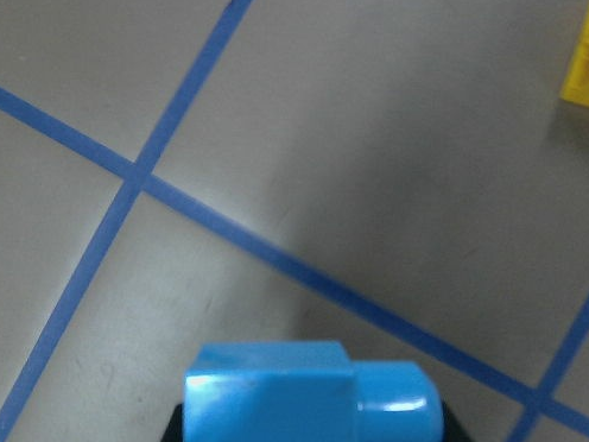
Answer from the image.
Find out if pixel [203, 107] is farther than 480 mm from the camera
No
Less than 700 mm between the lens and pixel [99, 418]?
Yes
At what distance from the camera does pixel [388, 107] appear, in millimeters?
286
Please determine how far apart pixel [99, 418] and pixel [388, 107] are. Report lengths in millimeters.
219
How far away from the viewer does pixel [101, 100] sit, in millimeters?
278
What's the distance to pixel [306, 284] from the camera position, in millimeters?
284
